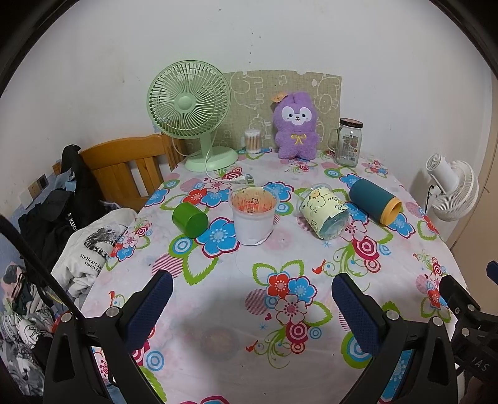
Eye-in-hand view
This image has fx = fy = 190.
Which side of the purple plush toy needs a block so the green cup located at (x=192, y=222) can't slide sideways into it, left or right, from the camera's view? left
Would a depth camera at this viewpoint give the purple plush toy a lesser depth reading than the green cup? no
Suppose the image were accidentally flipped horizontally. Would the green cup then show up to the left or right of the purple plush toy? right
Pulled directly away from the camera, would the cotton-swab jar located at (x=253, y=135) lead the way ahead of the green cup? yes
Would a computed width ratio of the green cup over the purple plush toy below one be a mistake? no
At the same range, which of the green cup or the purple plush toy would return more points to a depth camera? the purple plush toy
